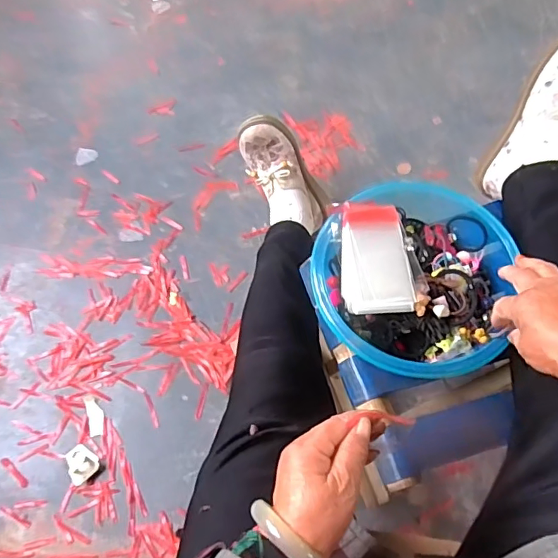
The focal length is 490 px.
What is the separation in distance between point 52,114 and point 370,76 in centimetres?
72.0

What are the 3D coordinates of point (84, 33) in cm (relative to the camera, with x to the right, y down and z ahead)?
(-49.3, -62.3, 124.7)

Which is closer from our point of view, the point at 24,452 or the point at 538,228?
the point at 538,228

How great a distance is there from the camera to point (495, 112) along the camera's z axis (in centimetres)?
104.2

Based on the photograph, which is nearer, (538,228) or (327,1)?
(538,228)

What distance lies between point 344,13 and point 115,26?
0.577m

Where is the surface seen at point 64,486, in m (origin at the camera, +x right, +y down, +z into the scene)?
(-0.332, 0.322, 0.763)

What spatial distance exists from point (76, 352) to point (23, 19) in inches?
37.83

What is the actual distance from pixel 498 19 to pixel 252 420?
1143 mm

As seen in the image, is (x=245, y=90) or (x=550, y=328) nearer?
(x=550, y=328)

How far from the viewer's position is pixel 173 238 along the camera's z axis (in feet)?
3.119

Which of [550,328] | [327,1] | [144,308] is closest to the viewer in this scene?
[550,328]

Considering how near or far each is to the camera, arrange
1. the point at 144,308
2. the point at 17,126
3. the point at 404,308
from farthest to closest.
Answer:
1. the point at 17,126
2. the point at 144,308
3. the point at 404,308

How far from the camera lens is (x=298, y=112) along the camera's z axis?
1.078 metres

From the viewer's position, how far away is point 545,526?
415mm

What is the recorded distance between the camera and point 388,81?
3.597ft

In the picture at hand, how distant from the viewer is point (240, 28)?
1229mm

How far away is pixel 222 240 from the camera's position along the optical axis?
0.943 m

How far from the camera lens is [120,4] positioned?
1.275 m

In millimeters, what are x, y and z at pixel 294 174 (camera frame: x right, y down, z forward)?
(26, -175, 823)

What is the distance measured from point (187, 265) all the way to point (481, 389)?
1.796ft

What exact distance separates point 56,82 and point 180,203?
0.484 m

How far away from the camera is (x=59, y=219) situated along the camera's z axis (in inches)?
38.69
